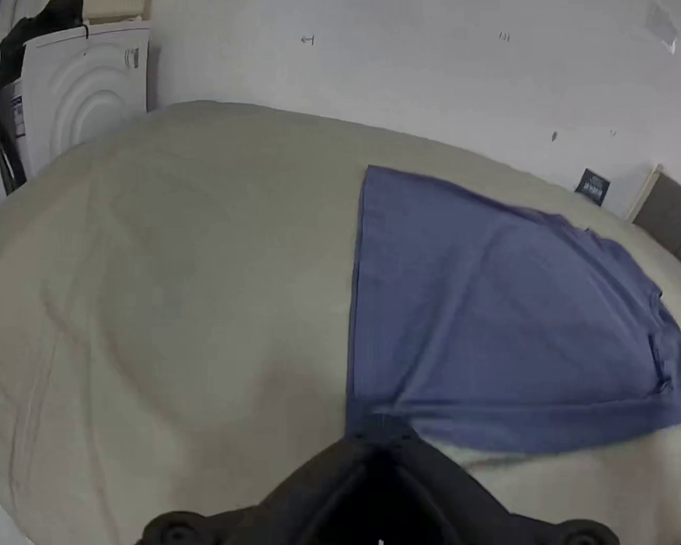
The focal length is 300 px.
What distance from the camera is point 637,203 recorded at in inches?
34.39

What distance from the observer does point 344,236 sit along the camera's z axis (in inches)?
13.25

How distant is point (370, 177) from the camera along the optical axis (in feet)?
1.53

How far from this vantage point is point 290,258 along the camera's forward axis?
0.961ft

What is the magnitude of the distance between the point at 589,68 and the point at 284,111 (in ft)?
3.81

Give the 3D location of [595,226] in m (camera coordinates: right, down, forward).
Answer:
(0.716, -0.151, 0.621)

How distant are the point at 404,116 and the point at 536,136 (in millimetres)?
522

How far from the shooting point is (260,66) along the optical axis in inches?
35.22

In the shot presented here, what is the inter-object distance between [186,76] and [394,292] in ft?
4.06

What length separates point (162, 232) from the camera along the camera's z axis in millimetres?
301

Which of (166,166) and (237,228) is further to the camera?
(166,166)

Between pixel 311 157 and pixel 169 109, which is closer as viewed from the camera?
pixel 311 157

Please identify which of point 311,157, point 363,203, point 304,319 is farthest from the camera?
point 311,157

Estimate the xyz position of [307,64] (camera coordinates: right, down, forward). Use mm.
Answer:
(-140, -728, 880)

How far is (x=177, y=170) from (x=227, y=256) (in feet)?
0.85

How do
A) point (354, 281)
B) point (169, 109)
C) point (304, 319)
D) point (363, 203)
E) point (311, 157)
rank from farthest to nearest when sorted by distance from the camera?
point (169, 109)
point (311, 157)
point (363, 203)
point (354, 281)
point (304, 319)

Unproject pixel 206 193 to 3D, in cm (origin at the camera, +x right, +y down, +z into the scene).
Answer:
(-18.6, -10.9, 37.7)

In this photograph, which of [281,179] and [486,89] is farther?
[486,89]

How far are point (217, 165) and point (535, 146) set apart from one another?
1.10m

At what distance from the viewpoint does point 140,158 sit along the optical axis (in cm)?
46.5

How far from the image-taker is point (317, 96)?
947mm

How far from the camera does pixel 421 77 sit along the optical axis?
855 mm

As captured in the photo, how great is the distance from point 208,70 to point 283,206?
0.98 m
